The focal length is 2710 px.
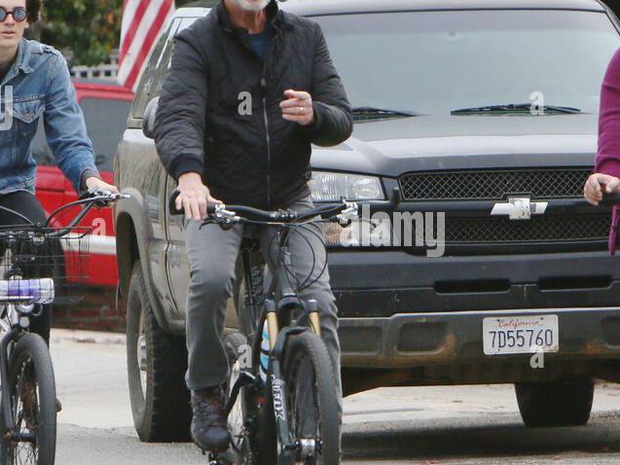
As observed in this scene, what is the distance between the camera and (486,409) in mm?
14753

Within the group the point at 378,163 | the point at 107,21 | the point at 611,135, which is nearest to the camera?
the point at 611,135

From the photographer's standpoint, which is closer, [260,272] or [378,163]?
[260,272]

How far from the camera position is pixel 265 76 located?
8.38 m

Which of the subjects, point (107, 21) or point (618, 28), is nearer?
point (618, 28)

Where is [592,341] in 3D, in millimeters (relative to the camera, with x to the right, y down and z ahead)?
(1175, 456, 11253)

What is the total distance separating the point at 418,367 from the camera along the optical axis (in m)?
11.4

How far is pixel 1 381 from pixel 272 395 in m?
1.13

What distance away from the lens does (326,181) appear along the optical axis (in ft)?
36.6

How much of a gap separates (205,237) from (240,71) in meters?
0.53

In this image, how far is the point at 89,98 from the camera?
1986cm

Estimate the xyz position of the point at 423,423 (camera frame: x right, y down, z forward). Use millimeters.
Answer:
(591, 993, 14045)

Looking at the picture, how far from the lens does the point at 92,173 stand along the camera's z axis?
8944 mm

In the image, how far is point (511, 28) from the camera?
12.4 m

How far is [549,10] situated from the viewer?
41.2 ft

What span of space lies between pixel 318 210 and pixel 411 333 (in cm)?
308

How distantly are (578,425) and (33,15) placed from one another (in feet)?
17.1

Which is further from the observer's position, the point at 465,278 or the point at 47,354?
the point at 465,278

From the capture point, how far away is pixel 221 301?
8.32 metres

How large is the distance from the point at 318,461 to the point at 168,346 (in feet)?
16.5

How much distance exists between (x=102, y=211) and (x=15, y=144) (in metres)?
9.06

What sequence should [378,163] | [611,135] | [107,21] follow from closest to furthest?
[611,135] → [378,163] → [107,21]

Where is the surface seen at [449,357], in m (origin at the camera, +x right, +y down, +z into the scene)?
(0.57, 0.52, 11.15)
